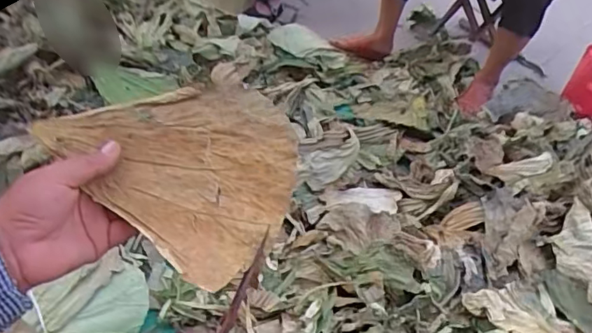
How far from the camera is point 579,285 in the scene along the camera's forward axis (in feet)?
3.795

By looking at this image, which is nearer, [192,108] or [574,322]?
[192,108]

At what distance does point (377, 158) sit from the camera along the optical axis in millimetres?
1469

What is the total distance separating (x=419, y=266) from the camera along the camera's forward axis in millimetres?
1072

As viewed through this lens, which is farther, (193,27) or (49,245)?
(193,27)

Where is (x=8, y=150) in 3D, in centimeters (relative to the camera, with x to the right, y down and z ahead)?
(-72.6, -4.0, 137.3)

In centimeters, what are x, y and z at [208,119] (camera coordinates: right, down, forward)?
(-8.1, -4.4, 50.6)

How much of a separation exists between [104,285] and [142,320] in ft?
0.352

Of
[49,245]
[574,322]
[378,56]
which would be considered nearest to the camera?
[49,245]

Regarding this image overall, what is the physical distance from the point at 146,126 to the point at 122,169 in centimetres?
4.5

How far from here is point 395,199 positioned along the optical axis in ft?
4.210

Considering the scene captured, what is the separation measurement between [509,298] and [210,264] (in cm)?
74.5

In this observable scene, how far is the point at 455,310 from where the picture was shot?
1.003 meters

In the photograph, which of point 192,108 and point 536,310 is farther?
point 536,310

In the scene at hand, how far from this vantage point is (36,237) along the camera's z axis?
0.429m

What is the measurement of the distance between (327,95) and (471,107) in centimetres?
47.2

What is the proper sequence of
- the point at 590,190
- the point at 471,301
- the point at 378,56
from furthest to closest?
the point at 378,56
the point at 590,190
the point at 471,301

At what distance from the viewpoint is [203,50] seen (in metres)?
2.031

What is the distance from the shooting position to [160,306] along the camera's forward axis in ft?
3.639

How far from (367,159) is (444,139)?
0.696 feet

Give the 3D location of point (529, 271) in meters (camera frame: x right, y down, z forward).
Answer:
(0.502, 0.226, 1.167)

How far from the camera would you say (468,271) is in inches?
41.47

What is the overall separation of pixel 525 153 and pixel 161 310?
928 mm
